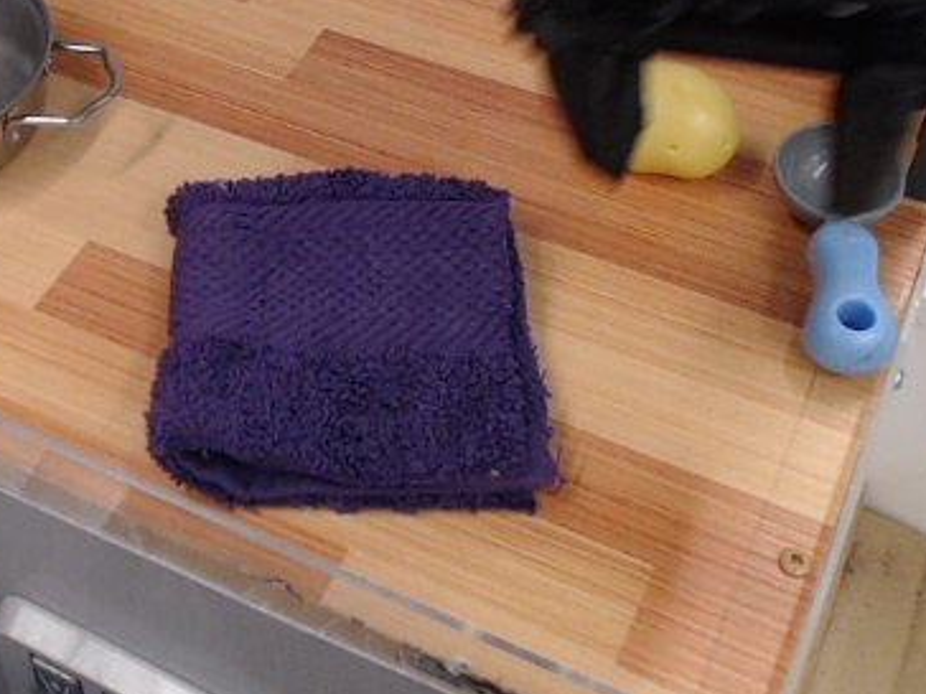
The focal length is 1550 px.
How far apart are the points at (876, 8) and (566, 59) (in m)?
0.07
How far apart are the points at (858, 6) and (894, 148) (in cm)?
3.2
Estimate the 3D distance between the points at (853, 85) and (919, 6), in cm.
2.1
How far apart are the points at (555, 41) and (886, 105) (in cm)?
7.1
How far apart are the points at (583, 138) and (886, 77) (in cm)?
7.5
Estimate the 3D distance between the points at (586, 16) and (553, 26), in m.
0.008
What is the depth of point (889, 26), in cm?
32.2
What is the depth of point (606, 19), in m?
0.35
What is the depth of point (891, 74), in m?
0.32
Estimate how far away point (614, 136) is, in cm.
36.9
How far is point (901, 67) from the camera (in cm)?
31.9
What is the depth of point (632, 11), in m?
0.35
